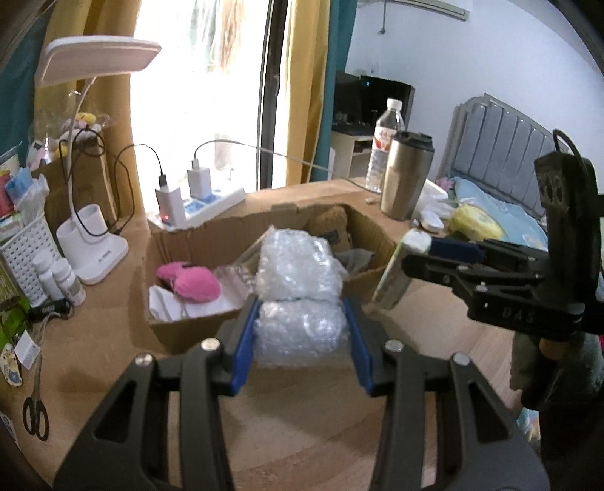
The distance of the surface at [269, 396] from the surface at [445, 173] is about 2.28 metres.
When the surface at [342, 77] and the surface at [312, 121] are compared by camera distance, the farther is the surface at [342, 77].
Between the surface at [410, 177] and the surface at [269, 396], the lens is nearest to the surface at [269, 396].
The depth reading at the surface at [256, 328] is 0.09 metres.
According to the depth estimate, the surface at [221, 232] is 0.26 metres from the camera.
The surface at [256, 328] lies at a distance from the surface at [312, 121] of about 1.07 metres.
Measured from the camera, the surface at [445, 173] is 1.79 metres away.
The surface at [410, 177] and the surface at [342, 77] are 1.45 metres apart.
